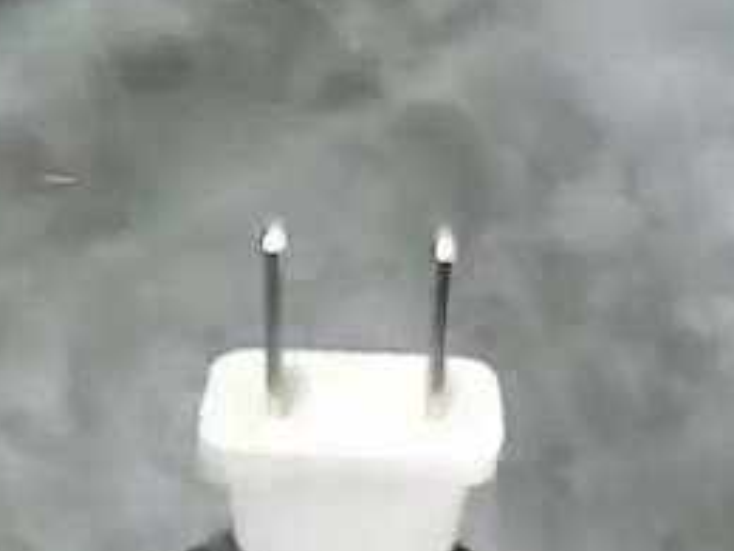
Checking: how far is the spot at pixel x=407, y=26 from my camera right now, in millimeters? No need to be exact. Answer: About 191 millimeters
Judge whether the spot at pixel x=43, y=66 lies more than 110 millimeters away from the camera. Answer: Yes
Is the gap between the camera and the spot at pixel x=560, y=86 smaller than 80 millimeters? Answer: No
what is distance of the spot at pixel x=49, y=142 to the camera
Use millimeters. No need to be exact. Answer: About 188 millimeters
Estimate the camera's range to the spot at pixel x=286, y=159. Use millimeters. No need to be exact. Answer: About 191 millimeters
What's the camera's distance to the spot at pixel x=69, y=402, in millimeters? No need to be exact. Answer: About 191 millimeters
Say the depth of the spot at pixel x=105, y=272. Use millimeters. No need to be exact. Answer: About 190 millimeters
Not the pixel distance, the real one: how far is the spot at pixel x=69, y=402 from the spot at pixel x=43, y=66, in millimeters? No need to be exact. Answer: About 49 millimeters
